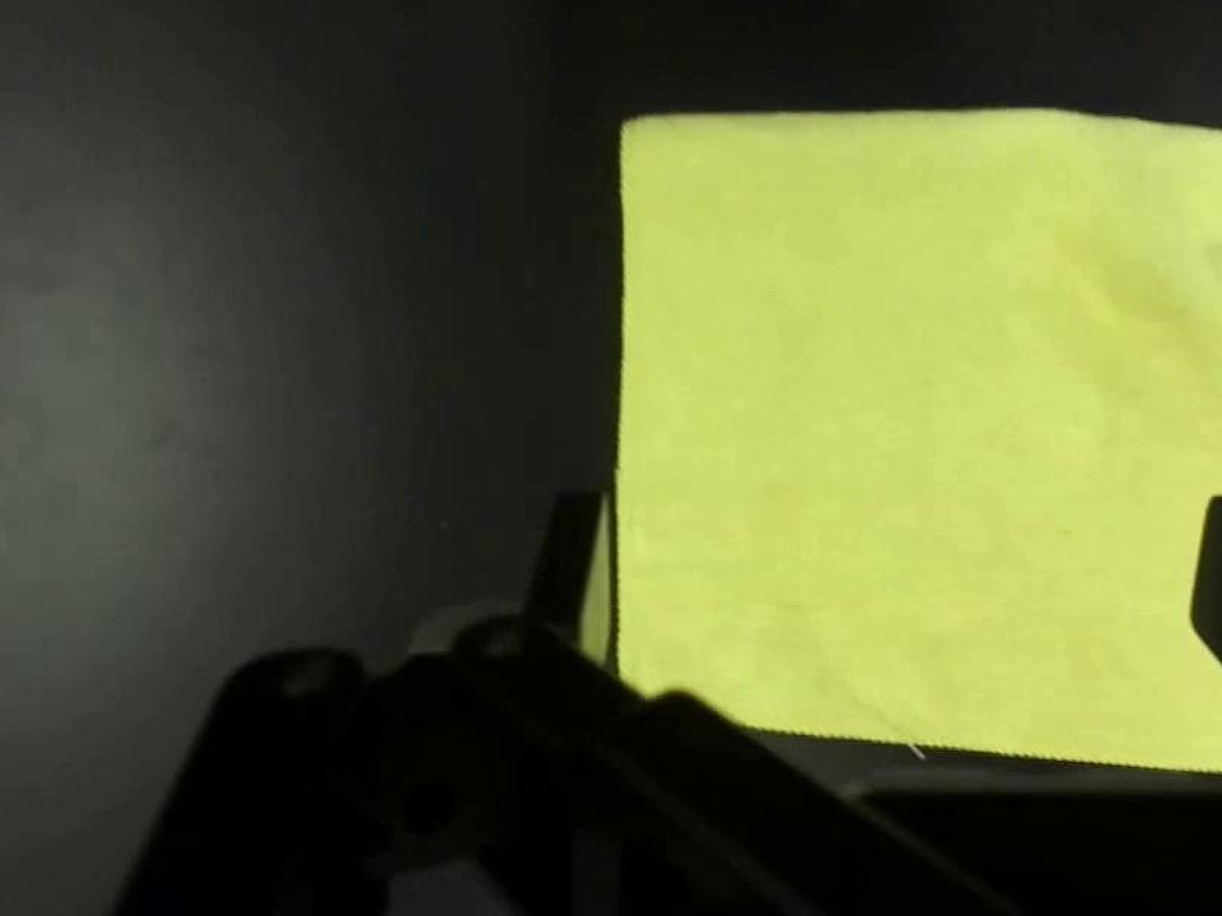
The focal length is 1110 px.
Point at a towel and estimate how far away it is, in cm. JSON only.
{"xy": [933, 404], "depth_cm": 33.2}
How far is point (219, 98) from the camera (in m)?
0.356
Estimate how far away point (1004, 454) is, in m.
0.331
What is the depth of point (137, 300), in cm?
36.3
